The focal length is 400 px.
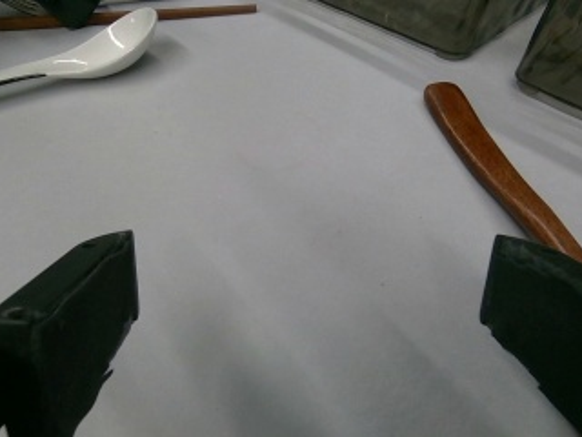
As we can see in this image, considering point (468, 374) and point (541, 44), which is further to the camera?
point (541, 44)

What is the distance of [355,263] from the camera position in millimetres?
138

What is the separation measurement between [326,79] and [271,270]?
112 mm

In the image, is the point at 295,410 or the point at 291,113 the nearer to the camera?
the point at 295,410

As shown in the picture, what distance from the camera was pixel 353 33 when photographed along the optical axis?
0.23 metres

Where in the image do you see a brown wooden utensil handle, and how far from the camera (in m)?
(491, 164), 0.155 m

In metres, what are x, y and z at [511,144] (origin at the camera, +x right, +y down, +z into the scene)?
(0.091, -0.030, 0.168)

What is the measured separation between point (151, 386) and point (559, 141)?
0.590 feet

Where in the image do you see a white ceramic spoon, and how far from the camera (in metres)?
(68, 60), 0.212 metres

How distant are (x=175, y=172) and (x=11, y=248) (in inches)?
2.81

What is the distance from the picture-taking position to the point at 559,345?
72mm

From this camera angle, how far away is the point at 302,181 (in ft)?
0.53

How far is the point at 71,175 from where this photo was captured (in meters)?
0.17

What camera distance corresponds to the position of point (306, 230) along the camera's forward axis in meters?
0.15

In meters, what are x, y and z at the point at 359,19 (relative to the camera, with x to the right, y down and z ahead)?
(0.040, -0.118, 0.235)

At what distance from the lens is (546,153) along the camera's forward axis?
0.16 metres

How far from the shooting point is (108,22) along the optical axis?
0.844 feet

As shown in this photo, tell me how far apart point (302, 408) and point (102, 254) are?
0.07 m

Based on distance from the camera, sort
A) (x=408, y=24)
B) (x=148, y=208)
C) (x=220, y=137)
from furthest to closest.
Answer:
(x=408, y=24) → (x=220, y=137) → (x=148, y=208)
